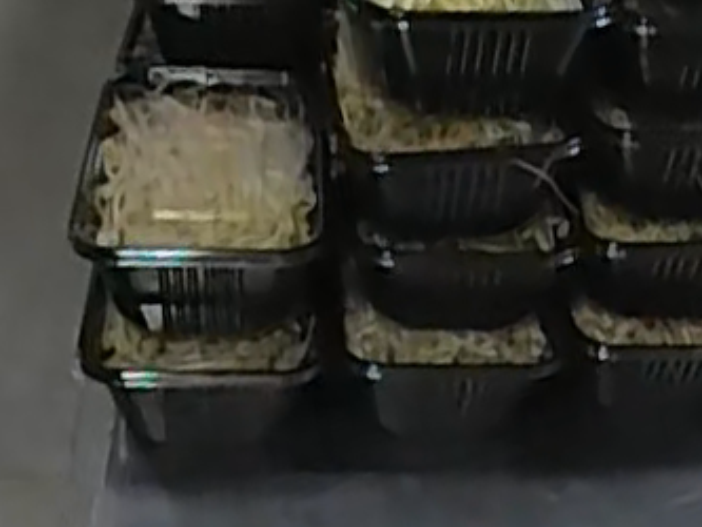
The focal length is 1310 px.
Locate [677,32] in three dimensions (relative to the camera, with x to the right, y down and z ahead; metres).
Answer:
(0.149, -0.105, 0.587)

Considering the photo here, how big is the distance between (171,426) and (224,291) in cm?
8.4

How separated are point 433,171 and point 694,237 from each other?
6.32 inches

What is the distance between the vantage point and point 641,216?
0.67 metres

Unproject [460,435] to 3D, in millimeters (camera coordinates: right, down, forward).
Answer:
(58, 91, 701)

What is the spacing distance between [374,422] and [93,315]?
0.16 m

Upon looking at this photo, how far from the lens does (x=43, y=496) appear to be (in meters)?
1.69

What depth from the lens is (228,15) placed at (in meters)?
0.72

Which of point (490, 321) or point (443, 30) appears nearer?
point (443, 30)

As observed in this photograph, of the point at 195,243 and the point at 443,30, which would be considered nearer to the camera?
the point at 443,30

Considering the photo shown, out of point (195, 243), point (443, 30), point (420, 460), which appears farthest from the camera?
point (420, 460)

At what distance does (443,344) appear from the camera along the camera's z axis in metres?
0.69

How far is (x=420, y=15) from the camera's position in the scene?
545 millimetres

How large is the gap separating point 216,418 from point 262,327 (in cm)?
5.6

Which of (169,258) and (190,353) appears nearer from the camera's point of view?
(169,258)

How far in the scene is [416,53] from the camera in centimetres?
57.4

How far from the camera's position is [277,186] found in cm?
66.5

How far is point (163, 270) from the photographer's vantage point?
62.0 cm

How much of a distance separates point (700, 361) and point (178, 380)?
0.908ft

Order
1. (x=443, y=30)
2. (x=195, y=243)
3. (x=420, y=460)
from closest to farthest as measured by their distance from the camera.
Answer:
(x=443, y=30)
(x=195, y=243)
(x=420, y=460)

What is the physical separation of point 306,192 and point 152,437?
0.15m

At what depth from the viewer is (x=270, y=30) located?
0.73 m

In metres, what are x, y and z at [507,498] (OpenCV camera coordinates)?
(0.081, 0.121, 0.681)
